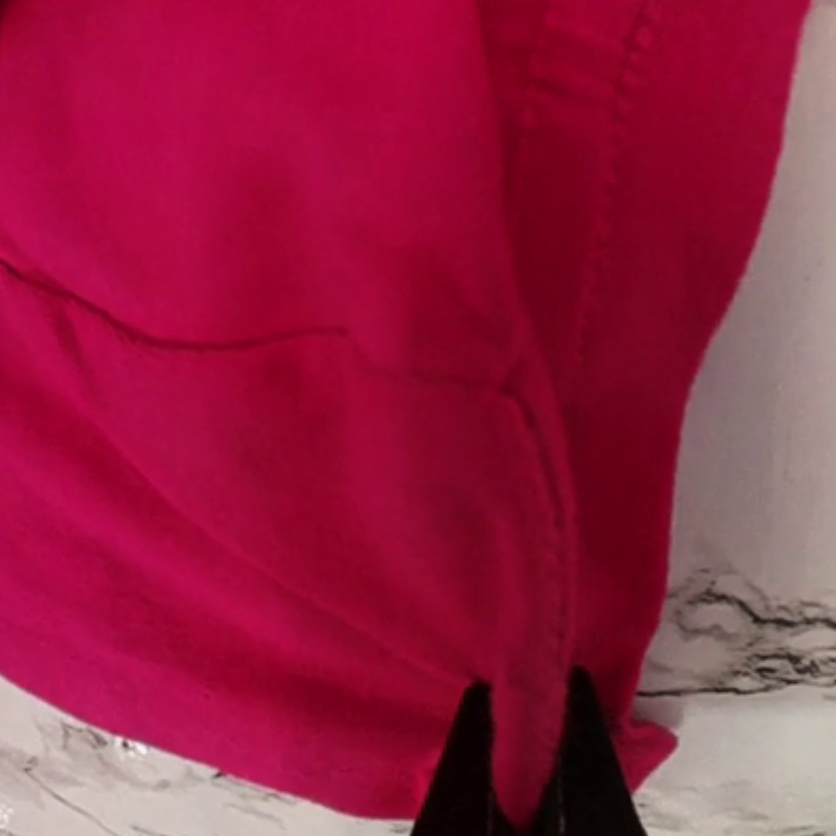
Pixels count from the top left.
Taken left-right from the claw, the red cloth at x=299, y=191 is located 2.4 cm left.
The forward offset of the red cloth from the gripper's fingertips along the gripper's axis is 1.8 cm.
